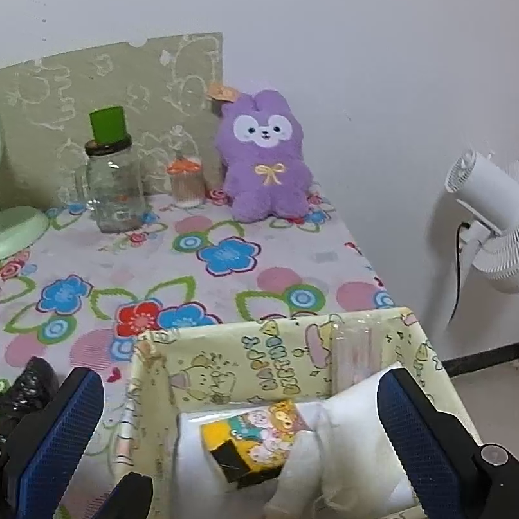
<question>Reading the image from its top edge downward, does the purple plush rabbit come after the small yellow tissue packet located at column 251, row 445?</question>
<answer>No</answer>
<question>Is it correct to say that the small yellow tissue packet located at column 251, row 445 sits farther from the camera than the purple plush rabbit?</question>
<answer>No</answer>
